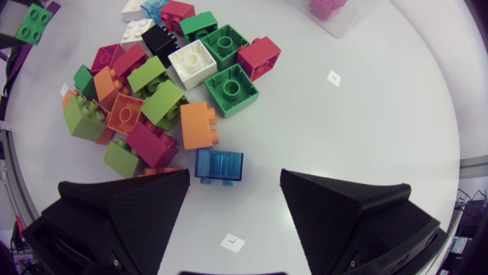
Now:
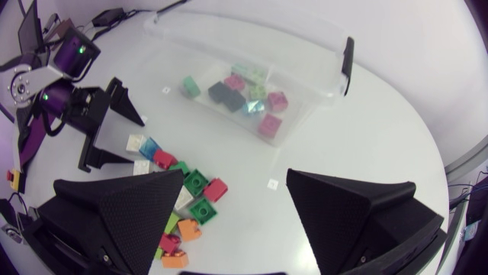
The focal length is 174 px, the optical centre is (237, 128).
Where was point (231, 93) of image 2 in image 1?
out of view
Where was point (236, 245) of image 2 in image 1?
[275, 166]
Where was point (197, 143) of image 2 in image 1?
[229, 9]
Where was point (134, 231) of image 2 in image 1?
on the gripper
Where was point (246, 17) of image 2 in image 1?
out of view
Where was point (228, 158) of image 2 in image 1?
[273, 30]
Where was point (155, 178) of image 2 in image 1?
on the gripper
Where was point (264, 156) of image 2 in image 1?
[321, 42]
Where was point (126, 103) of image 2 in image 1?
out of view
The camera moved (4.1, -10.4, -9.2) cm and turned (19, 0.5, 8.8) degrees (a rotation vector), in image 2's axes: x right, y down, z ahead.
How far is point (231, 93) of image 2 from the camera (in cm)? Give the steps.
In image 1: out of view, so can't triangulate
Depth by eye ≈ 23.7 cm
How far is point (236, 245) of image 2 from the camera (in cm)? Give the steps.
In image 1: (275, 166)
Lens distortion: too large to triangulate
Depth by eye ≈ 22.0 cm
